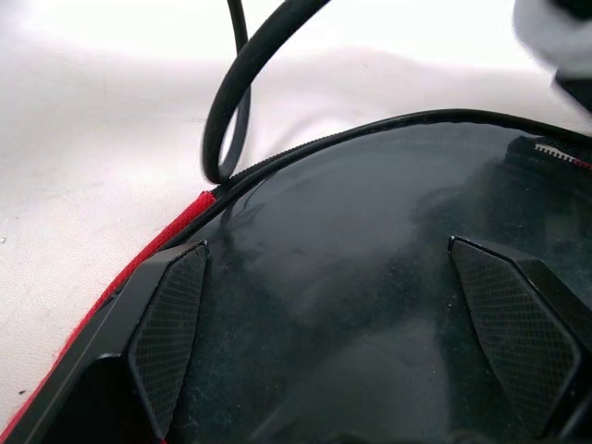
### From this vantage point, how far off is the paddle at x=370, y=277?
10.2 centimeters

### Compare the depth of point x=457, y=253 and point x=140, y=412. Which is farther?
point x=457, y=253

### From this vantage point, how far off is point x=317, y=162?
12.6 centimeters

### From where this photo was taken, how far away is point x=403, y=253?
10.6 centimeters

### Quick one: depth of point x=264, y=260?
10.4 centimeters

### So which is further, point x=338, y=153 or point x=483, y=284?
point x=338, y=153

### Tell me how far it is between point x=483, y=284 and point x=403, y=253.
2.6 centimeters

